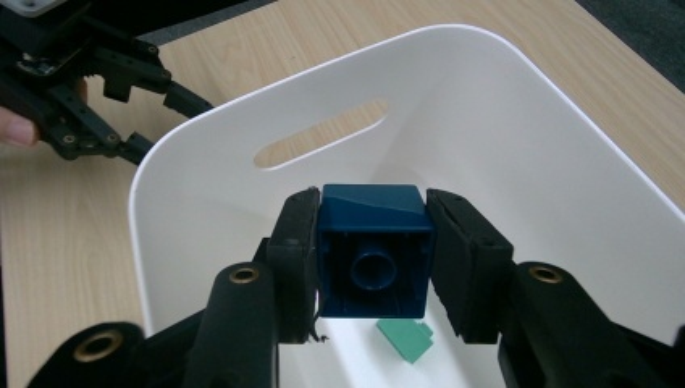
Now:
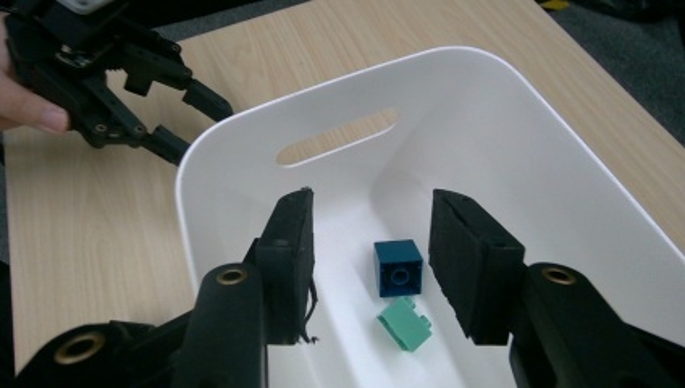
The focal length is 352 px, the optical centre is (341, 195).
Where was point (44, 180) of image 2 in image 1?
[35, 193]
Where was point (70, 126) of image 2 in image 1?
[38, 139]
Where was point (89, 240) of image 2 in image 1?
[80, 253]
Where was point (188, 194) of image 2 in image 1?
[145, 207]
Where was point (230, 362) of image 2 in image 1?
on the gripper
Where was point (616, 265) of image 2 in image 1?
[642, 268]
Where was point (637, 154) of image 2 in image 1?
[665, 134]
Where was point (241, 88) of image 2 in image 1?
[231, 87]
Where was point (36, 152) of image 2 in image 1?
[27, 165]
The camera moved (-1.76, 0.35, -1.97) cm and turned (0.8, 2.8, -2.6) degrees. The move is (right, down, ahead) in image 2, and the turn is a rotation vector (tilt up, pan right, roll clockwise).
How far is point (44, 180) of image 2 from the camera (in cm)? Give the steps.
Match in image 1: (35, 193)
Lens distortion: small
With the camera's turn undone = (35, 193) rotated by (-0.8, -2.8, 2.6) degrees = (4, 183)
Disparity in x = 4 - 44 = -40 px
Pixels from centre = 4 - 341 = -337 px
Depth = (focal length × move right - pixels from centre × move ahead) / disparity = (352 × (-1.76) - (-337) × (-1.97)) / (-40) = (-619.52 - 663.89) / (-40) = -1283.41 / (-40) = 32.1 cm
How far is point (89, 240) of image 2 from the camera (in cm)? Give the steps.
Match in image 1: (80, 253)
Lens distortion: small
With the camera's turn undone = (80, 253) rotated by (-0.8, -2.8, 2.6) degrees = (49, 248)
Disparity in x = 49 - 89 = -40 px
Pixels from centre = 49 - 341 = -292 px
Depth = (focal length × move right - pixels from centre × move ahead) / disparity = (352 × (-1.76) - (-292) × (-1.97)) / (-40) = (-619.52 - 575.24) / (-40) = -1194.76 / (-40) = 29.9 cm
